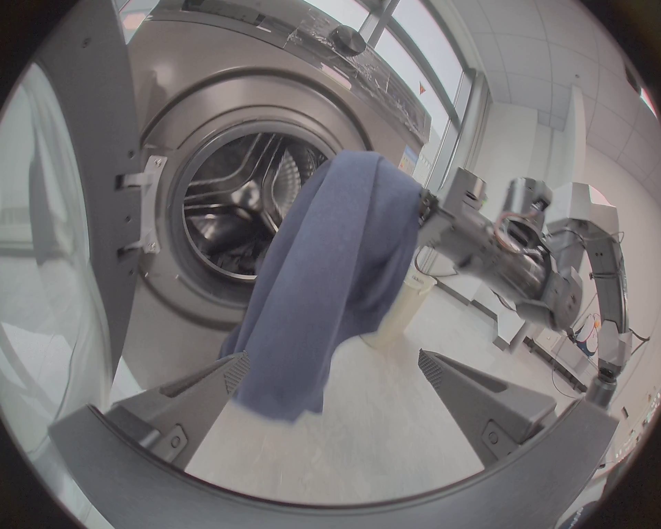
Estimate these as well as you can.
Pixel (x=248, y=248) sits 43.9 cm from the camera.
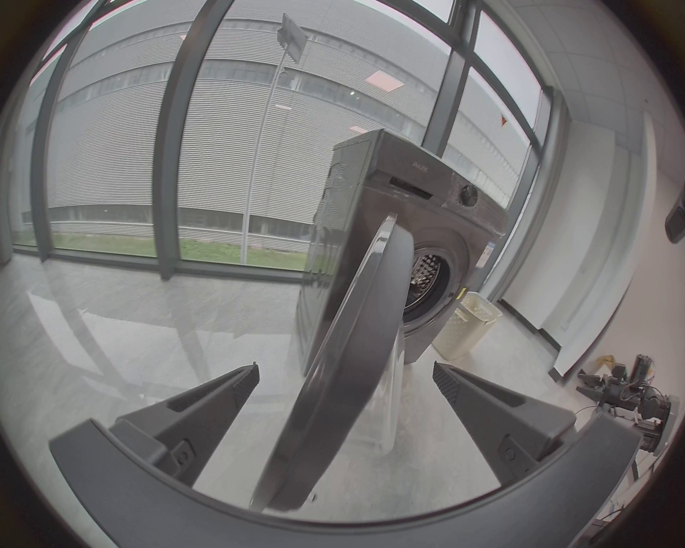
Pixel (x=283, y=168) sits 92.6 cm from the camera.
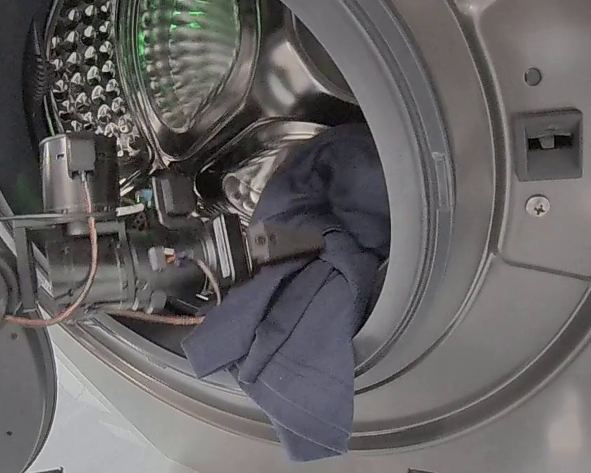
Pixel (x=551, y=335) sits 13.7 cm from the camera.
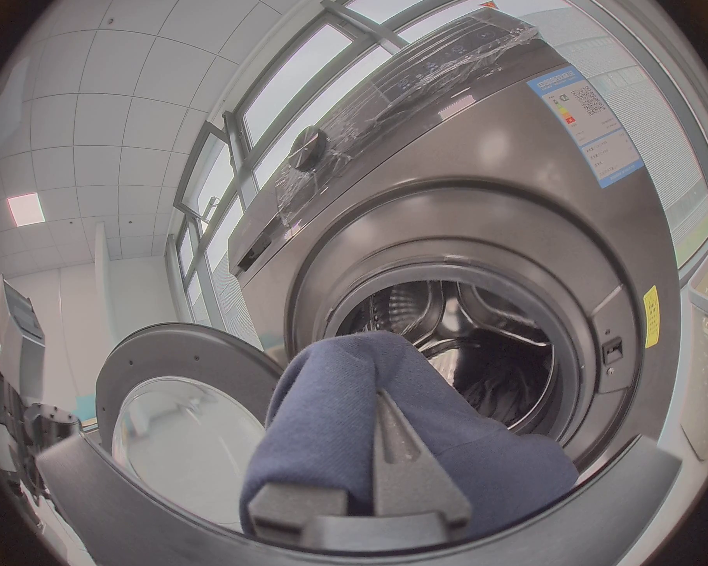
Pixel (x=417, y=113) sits 14.6 cm from the camera.
